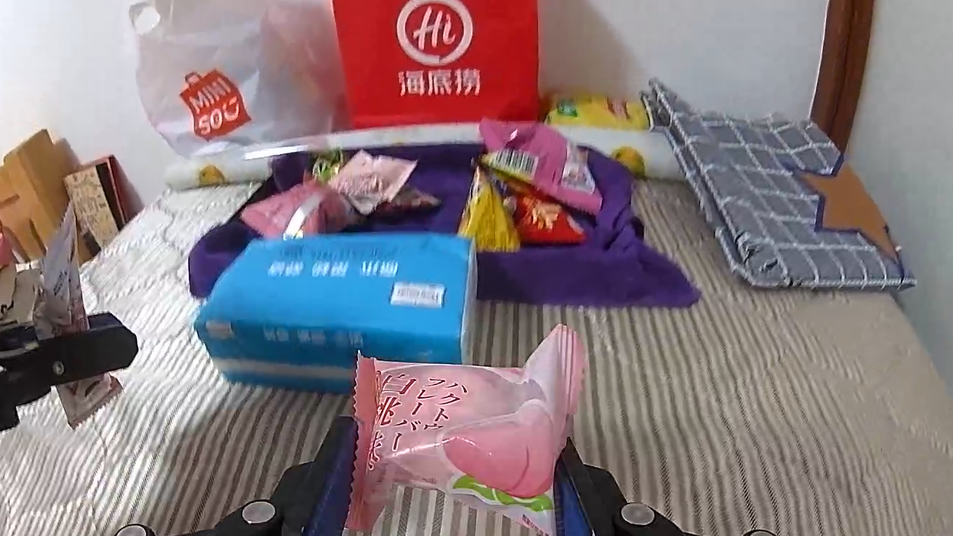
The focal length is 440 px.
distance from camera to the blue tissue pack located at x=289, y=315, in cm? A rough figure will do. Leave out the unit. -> 22
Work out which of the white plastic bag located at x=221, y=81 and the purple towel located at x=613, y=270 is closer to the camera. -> purple towel
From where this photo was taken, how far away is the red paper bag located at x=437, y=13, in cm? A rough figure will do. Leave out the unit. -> 39
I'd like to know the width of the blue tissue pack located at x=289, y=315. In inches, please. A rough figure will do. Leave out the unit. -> 4
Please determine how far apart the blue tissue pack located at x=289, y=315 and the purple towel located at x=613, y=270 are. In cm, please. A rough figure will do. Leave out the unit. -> 20
